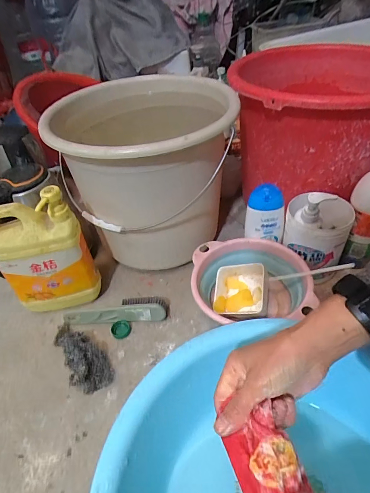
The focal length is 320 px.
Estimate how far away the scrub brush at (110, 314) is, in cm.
57.3
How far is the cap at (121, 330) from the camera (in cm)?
55.9
